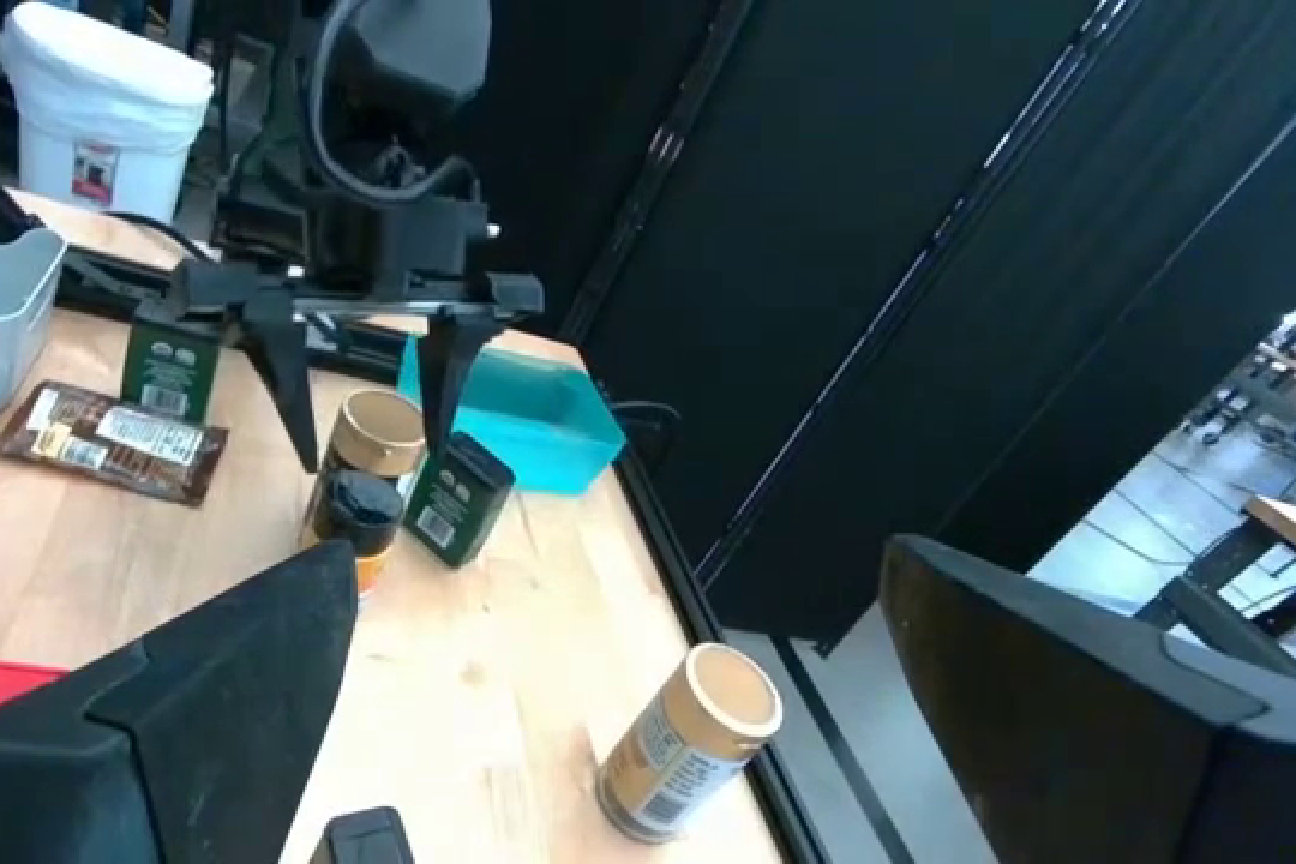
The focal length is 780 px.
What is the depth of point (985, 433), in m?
1.679
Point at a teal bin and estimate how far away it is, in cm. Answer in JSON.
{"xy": [560, 406], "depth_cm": 75.0}
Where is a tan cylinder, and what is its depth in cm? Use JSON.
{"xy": [699, 733], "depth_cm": 39.3}
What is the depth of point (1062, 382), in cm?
162.5
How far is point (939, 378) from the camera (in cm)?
157.8
